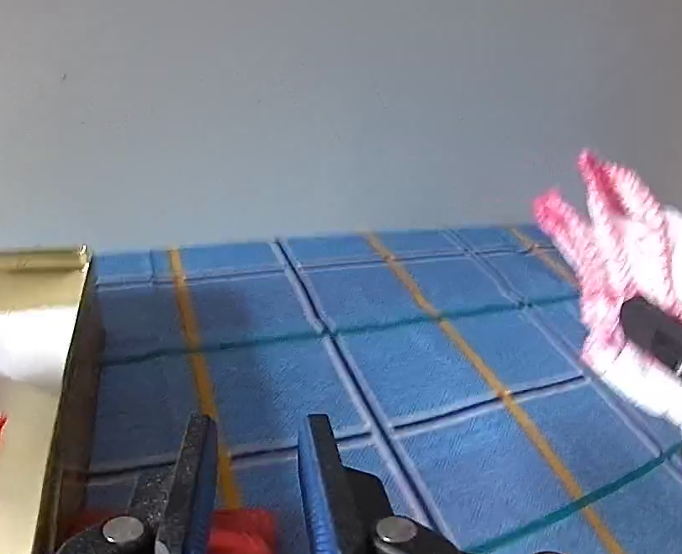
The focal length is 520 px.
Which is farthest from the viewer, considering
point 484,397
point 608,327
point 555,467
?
point 484,397

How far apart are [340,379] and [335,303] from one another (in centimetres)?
7.2

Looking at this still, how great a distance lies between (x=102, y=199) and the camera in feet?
1.105

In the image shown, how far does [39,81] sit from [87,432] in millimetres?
230

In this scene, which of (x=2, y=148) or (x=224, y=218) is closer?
(x=2, y=148)

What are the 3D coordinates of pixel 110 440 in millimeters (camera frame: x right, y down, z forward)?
(-105, 76, 215)

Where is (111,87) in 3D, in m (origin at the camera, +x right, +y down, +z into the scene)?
(-0.147, -0.129, 0.302)

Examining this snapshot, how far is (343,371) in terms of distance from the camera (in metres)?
0.282

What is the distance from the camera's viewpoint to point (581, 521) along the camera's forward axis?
20.8cm

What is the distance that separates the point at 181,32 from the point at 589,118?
40.1cm

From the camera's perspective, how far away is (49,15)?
260mm

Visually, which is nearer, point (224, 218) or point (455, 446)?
point (455, 446)

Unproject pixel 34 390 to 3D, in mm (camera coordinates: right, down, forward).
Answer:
(-122, 46, 177)

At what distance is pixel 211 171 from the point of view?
1.180ft

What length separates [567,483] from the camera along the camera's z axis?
22.8cm

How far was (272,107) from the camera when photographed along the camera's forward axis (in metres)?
0.353

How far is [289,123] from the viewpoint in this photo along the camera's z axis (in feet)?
1.195

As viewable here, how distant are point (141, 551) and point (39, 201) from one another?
0.323 m

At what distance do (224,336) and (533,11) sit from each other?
37.3 centimetres

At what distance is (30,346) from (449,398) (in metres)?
0.234

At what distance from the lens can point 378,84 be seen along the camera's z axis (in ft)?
1.230

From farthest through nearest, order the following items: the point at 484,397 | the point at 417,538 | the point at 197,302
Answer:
the point at 197,302
the point at 484,397
the point at 417,538

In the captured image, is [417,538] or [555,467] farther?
[555,467]
